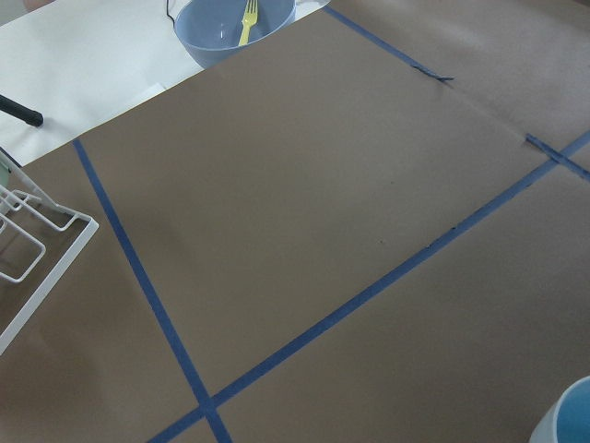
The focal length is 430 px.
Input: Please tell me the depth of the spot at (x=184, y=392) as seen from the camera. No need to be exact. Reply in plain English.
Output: Looks like 35 centimeters.
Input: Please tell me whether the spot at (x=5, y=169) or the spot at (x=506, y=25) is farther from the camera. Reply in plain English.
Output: It's the spot at (x=506, y=25).
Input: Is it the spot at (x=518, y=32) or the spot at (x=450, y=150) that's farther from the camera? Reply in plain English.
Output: The spot at (x=518, y=32) is the farther one.
